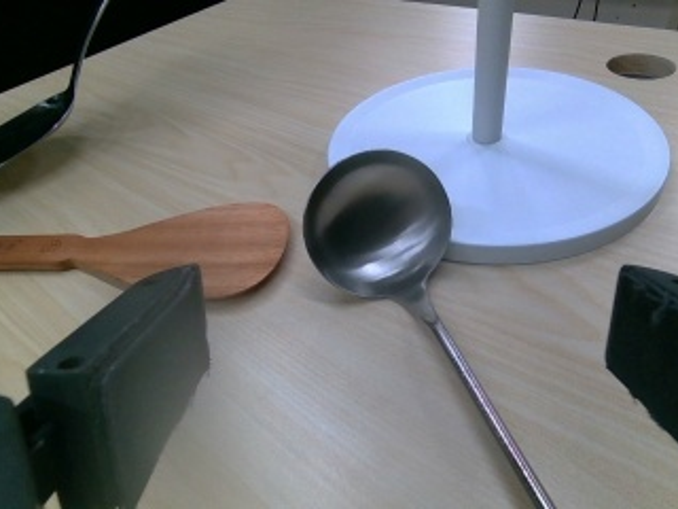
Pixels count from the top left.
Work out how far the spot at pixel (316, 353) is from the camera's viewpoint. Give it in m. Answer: About 0.207 metres.
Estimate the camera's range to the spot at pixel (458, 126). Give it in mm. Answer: About 306 millimetres.
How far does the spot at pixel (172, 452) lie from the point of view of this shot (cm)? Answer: About 18.3 centimetres.
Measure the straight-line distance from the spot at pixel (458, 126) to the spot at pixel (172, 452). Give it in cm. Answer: About 25.1 centimetres.
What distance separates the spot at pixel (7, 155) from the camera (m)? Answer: About 0.350 metres.
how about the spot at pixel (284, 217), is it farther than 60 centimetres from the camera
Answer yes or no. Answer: No.
